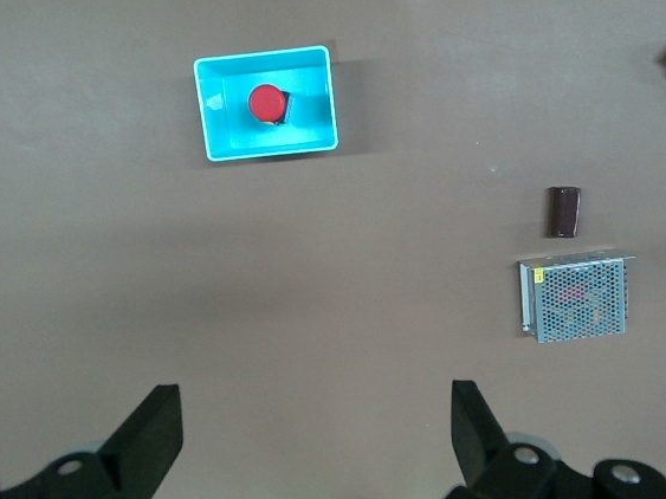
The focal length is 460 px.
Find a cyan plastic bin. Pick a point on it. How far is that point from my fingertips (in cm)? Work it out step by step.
Where the fingertips would meet: pixel (319, 393), depth ≈ 16.4 cm
Cyan plastic bin: pixel (227, 79), depth ≈ 54.8 cm
Ahead = object depth - fingertip depth = 54.8 - 16.4 = 38.4 cm
Right of the fingertips ≈ -13.4 cm
Down from the fingertips ≈ -23.1 cm
Total distance = √(ahead² + right² + down²) = √(38.4² + (-13.4)² + (-23.1)²) = 46.8 cm
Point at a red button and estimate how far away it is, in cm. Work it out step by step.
Position in the image: (266, 97)
Opposite edges: (267, 84), (267, 122)
Apparent size = 122 - 84 = 38 px
Actual size ≈ 3.9 cm
Depth = focal length · actual size / apparent size = 460 · 3.9 / 38 = 47.2 cm
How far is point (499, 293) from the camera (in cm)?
59.8
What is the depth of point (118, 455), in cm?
11.4
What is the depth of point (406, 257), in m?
0.590
